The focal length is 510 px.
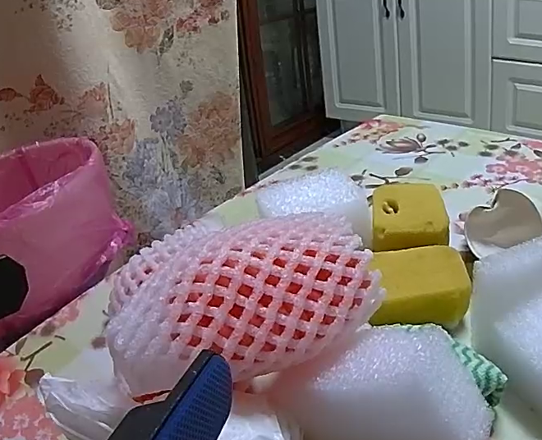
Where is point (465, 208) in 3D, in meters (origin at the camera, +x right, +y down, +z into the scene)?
(0.159, -0.009, 0.395)

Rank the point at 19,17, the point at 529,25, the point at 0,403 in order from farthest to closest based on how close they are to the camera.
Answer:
the point at 529,25
the point at 19,17
the point at 0,403

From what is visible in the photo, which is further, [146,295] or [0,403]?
[0,403]

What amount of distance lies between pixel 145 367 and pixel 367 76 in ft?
6.391

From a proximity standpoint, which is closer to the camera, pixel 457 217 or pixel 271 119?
pixel 457 217

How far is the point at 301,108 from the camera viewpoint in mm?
2370

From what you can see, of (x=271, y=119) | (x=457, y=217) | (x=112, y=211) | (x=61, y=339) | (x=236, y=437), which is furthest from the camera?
(x=271, y=119)

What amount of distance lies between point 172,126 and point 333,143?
270 millimetres

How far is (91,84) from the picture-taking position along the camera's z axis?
0.576 meters

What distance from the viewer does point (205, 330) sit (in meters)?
0.178

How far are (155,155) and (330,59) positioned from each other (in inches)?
60.20

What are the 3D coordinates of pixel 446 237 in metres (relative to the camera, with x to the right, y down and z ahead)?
(0.119, 0.012, 0.330)

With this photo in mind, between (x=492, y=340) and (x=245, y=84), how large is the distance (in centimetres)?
198.8

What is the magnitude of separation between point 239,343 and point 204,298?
0.020 meters

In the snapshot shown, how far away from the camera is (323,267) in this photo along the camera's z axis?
0.190 m

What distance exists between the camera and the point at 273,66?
2.230 metres

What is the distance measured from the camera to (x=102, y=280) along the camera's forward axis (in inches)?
17.23

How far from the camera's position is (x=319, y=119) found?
7.635ft

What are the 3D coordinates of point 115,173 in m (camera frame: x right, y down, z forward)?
(-0.202, -0.057, 0.628)

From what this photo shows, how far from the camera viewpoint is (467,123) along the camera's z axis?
69.37 inches

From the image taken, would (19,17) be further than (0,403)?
Yes

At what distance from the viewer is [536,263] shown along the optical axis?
0.229m

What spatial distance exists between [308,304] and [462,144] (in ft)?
1.313
